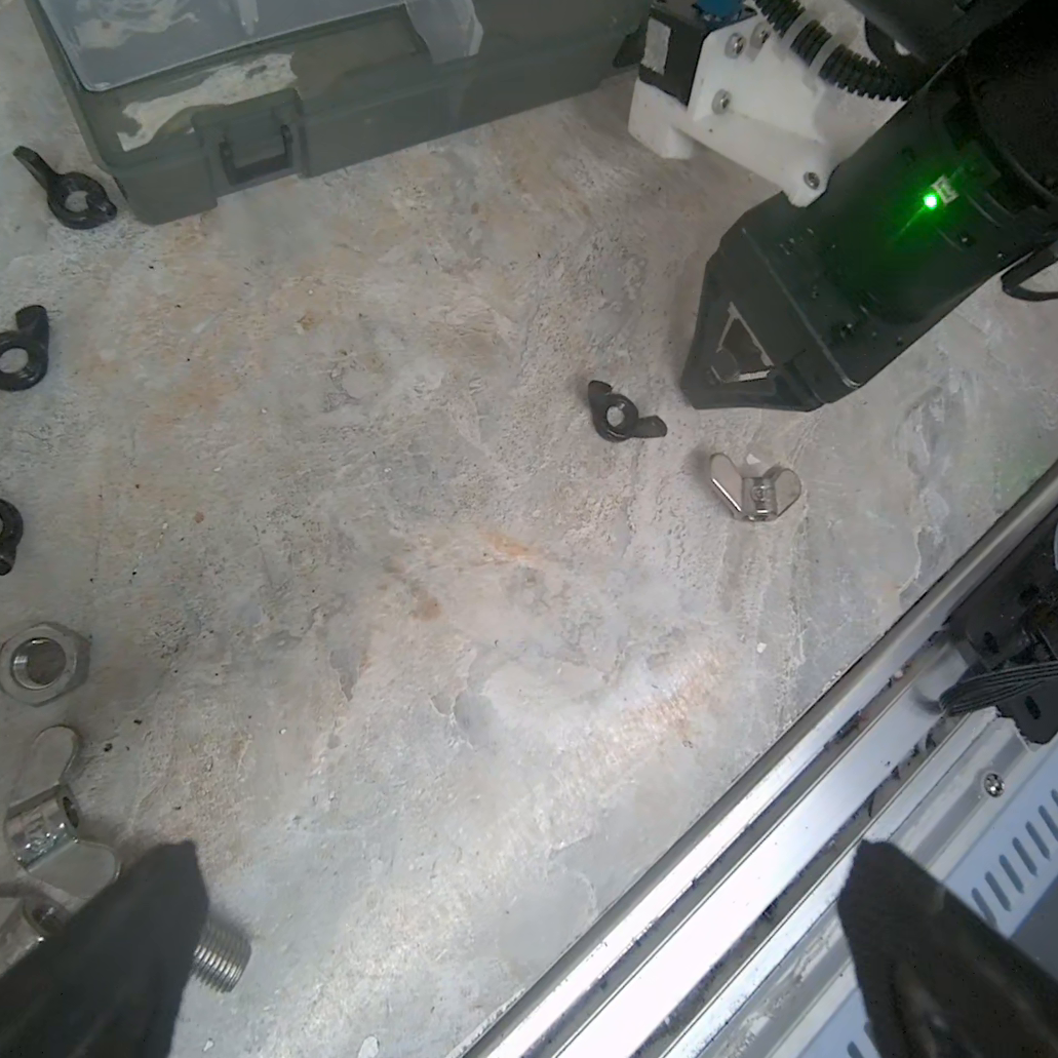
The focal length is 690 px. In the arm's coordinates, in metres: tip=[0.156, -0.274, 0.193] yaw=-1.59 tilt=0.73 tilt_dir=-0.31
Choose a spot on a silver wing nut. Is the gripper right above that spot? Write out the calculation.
Silver wing nut: at (750, 487)
Where the gripper would land: (396, 733)
Gap right in the image ≈ 0.161 m
Gap up in the image ≈ 0.098 m
Image right, in the arm's axes = (cos(yaw), sin(yaw)) = (cos(-1.59), sin(-1.59)) = (-0.019, -1.000)
Image up, in the arm's axes = (-sin(yaw), cos(yaw)) = (1.000, -0.019)
Move = gap right × image right + gap up × image up = 0.161 × (-0.019, -1.000) + 0.098 × (1.000, -0.019) = (0.095, -0.163) m
Goal = tip + move = (0.156, -0.274) + (0.095, -0.163) = (0.251, -0.437) m
Distance to move = √(0.095² + (-0.163)²) = 0.189 m
Lined up (within 0.02 m)? 0.189 ≥ 0.02, so no
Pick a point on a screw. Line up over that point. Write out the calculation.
Screw: at (225, 954)
Where the gripper would land: (396, 733)
Gap right in the image ≈ -0.058 m
Gap up in the image ≈ -0.067 m
Image right, in the arm's axes = (cos(yaw), sin(yaw)) = (cos(-1.59), sin(-1.59)) = (-0.019, -1.000)
Image up, in the arm's axes = (-sin(yaw), cos(yaw)) = (1.000, -0.019)
Move = gap right × image right + gap up × image up = -0.058 × (-0.019, -1.000) + (-0.067) × (1.000, -0.019) = (-0.066, 0.059) m
Goal = tip + move = (0.156, -0.274) + (-0.066, 0.059) = (0.090, -0.215) m
Distance to move = √((-0.066)² + 0.059²) = 0.089 m
Lined up before moving (within 0.02 m)? 0.089 ≥ 0.02, so no
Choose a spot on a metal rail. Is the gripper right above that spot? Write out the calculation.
Metal rail: at (799, 788)
Where the gripper would land: (396, 733)
Gap right in the image ≈ 0.179 m
Gap up in the image ≈ -0.028 m
Image right, in the arm's axes = (cos(yaw), sin(yaw)) = (cos(-1.59), sin(-1.59)) = (-0.019, -1.000)
Image up, in the arm's axes = (-sin(yaw), cos(yaw)) = (1.000, -0.019)
Move = gap right × image right + gap up × image up = 0.179 × (-0.019, -1.000) + (-0.028) × (1.000, -0.019) = (-0.031, -0.178) m
Goal = tip + move = (0.156, -0.274) + (-0.031, -0.178) = (0.125, -0.452) m
Distance to move = √((-0.031)² + (-0.178)²) = 0.181 m
Lined up (within 0.02 m)? 0.181 ≥ 0.02, so no
